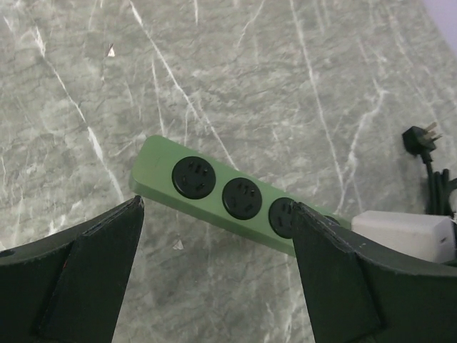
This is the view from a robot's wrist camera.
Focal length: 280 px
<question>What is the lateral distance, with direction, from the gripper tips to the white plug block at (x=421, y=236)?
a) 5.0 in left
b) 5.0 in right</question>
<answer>b</answer>
